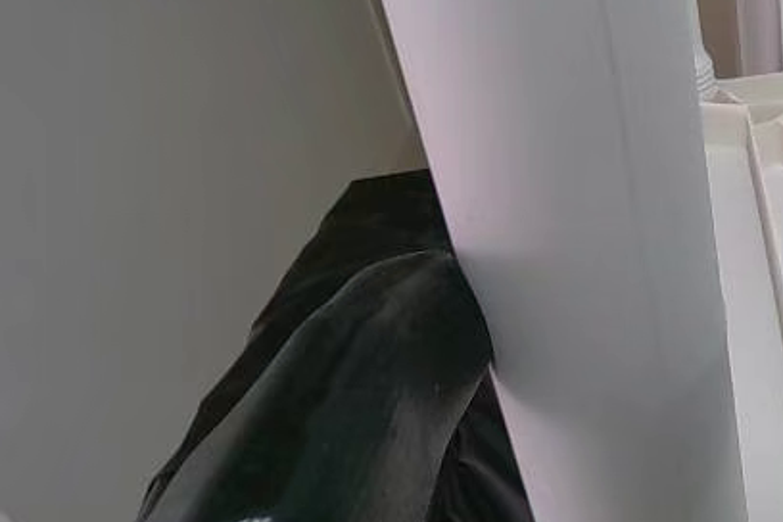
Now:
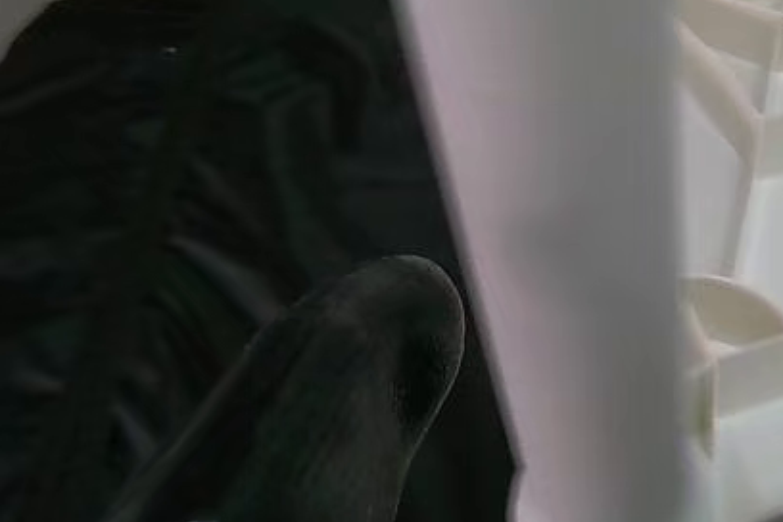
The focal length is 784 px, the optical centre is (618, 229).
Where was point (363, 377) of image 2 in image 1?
on the gripper
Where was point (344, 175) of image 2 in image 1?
hidden
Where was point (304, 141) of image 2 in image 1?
hidden
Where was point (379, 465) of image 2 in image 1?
on the gripper
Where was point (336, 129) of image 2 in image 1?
hidden
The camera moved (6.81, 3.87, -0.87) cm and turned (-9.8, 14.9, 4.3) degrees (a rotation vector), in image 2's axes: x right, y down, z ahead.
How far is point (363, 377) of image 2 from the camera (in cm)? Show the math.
Same point in image 1: it moves with the camera, so can't triangulate
Depth by eye ≈ 7.2 cm
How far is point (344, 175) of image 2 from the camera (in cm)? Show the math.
Same point in image 1: hidden, so can't triangulate
Depth by eye ≈ 34.6 cm
